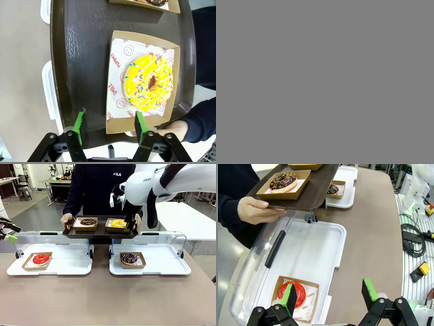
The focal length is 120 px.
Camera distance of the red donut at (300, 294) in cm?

35.4

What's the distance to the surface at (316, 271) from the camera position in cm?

42.4

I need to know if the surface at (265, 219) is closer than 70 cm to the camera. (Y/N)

Y

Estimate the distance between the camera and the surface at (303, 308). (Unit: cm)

36.2

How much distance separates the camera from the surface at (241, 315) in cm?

34.4

